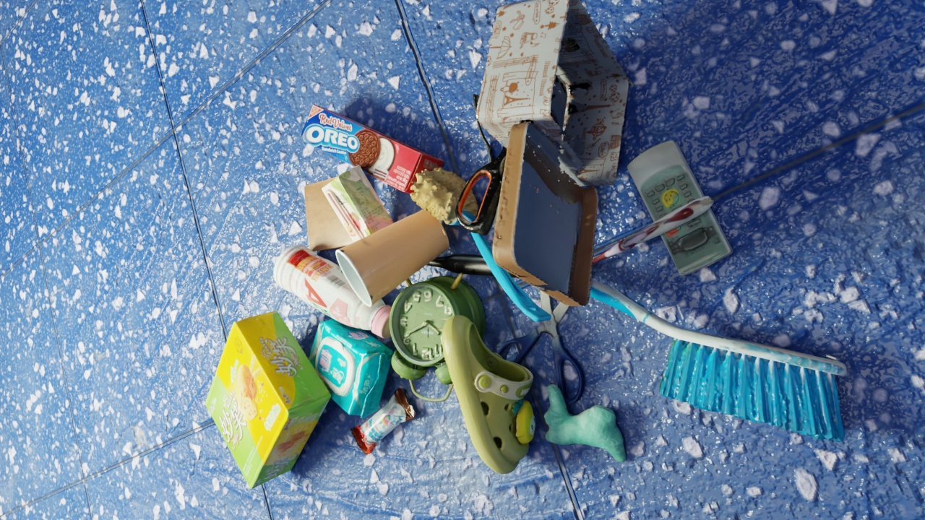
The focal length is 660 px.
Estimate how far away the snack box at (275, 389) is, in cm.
93.5
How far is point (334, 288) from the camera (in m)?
0.869
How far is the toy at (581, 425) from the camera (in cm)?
72.6
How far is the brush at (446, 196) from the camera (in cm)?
76.0
